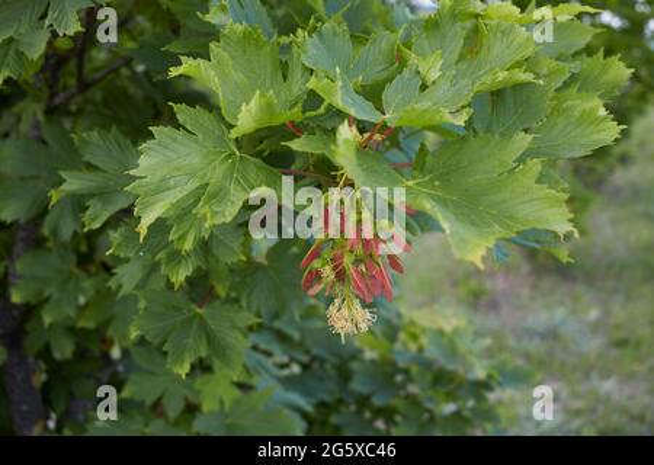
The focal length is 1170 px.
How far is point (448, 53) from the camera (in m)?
0.689
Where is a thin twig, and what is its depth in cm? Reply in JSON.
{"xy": [89, 85], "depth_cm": 100.5}
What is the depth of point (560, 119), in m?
0.723
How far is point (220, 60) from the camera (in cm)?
64.9
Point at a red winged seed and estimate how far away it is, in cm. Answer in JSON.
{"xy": [359, 285], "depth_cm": 65.6}
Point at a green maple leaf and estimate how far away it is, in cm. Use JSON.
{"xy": [470, 188], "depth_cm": 64.2}
